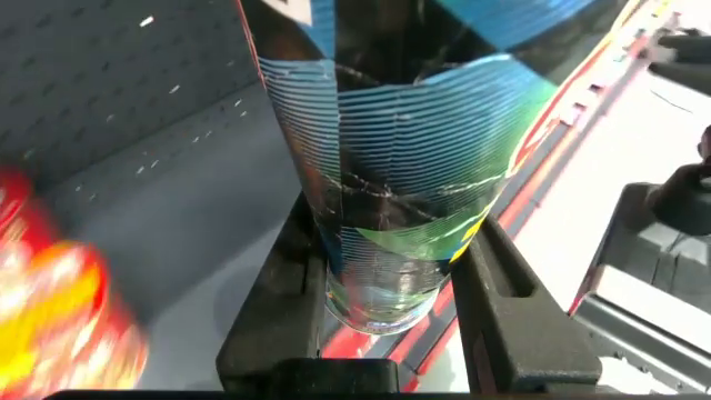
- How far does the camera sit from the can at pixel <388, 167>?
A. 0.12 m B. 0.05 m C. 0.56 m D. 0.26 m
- B. 0.05 m
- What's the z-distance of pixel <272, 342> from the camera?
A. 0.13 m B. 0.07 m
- B. 0.07 m
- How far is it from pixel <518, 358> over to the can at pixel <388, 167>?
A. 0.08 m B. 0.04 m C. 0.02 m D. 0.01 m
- B. 0.04 m
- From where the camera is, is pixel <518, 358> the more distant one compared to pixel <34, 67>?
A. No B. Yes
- A. No
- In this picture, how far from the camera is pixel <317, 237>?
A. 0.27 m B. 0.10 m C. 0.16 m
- B. 0.10 m
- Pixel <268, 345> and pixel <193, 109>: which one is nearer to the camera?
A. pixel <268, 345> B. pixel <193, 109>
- A. pixel <268, 345>
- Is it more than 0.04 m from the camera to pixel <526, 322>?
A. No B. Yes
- B. Yes
